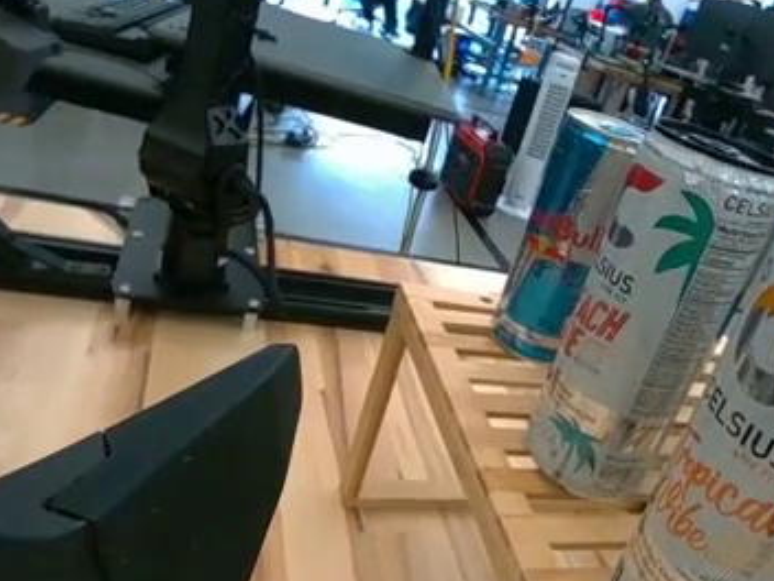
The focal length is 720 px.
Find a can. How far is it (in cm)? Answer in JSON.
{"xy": [596, 144], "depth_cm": 35.4}
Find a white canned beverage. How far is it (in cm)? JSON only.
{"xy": [702, 201], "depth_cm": 25.5}
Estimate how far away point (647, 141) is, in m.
0.28
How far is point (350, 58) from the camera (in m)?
1.22
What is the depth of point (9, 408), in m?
0.47
